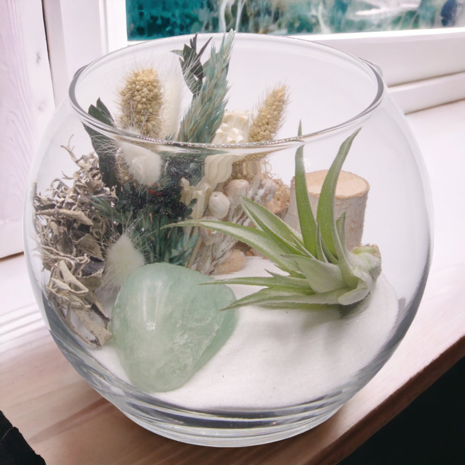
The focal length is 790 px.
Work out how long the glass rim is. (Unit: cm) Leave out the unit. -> 10.0
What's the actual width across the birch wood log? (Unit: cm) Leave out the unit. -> 2.7
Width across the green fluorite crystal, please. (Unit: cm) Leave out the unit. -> 3.8
